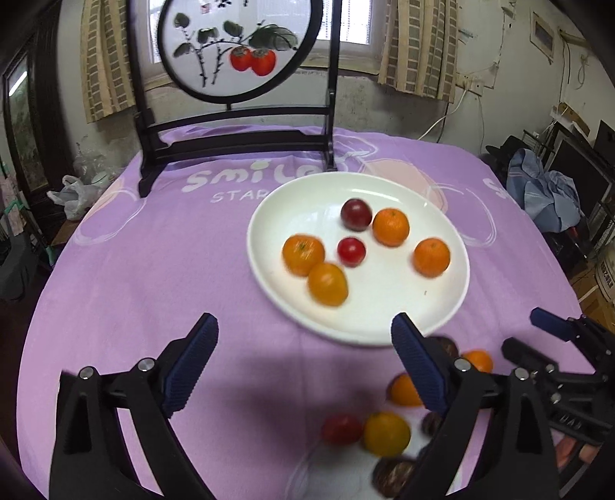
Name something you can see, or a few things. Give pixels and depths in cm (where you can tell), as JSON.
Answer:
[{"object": "round persimmon painting", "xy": [238, 49]}, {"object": "dark plum", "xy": [356, 214], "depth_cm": 26.7}, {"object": "yellow fruit", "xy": [386, 432], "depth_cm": 12.2}, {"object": "red tomato", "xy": [351, 252], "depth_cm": 23.5}, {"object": "white plate", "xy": [442, 303], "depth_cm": 20.5}]

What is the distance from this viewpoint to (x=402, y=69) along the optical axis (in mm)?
562

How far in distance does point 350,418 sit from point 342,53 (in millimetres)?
1067

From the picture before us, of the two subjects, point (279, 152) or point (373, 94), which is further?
point (373, 94)

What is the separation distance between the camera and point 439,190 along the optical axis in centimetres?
35.4

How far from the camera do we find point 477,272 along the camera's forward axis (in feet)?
0.815

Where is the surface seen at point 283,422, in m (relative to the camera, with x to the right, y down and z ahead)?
(-0.016, 0.134, 0.152)

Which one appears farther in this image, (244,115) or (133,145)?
(133,145)

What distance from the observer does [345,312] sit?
0.213m

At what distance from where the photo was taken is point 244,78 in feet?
0.917

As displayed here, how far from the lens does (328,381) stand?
0.177m

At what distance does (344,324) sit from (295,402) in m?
0.082

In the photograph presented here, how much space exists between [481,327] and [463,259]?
82 mm

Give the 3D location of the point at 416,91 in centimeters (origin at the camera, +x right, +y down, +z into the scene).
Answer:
(40.2, -57.9, 62.9)

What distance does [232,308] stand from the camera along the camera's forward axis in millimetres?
218

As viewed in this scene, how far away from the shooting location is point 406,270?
0.818ft

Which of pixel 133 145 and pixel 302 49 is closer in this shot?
pixel 302 49

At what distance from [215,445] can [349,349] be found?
0.145m
